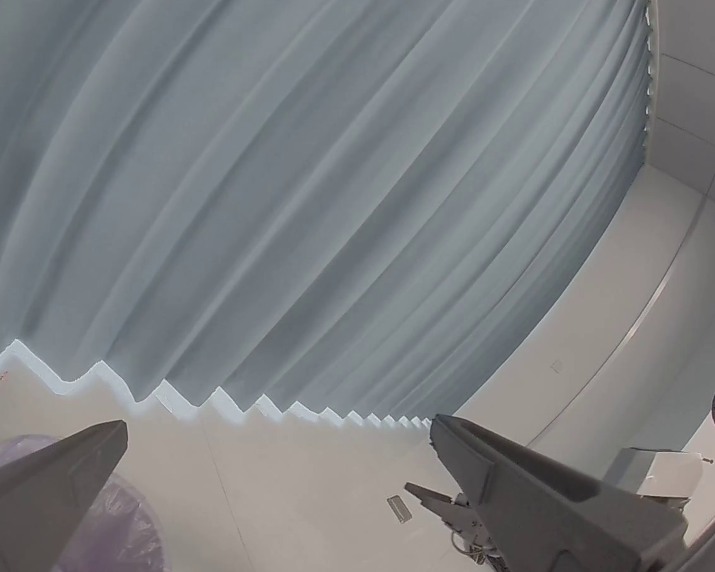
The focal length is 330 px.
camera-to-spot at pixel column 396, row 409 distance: 69.0 inches.
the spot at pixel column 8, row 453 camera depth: 8.4 inches.
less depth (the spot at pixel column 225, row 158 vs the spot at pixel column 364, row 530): The spot at pixel column 225, row 158.
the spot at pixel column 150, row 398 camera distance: 29.0 inches.
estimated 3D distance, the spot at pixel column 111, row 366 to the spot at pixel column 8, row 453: 19.4 inches.
